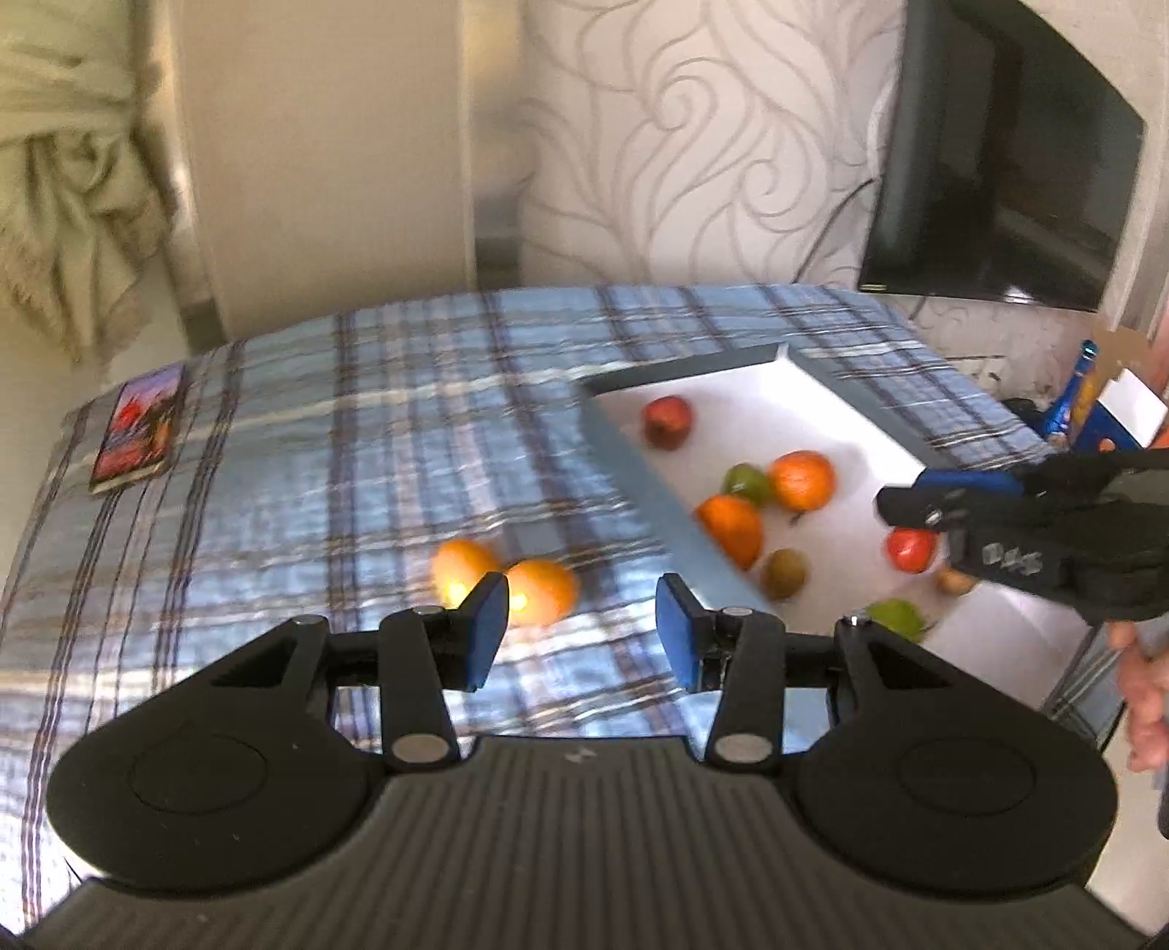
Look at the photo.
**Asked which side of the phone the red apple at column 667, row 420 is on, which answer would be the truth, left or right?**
Right

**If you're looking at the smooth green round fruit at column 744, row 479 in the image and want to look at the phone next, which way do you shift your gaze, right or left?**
Left

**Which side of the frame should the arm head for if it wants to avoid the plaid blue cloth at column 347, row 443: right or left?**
Right

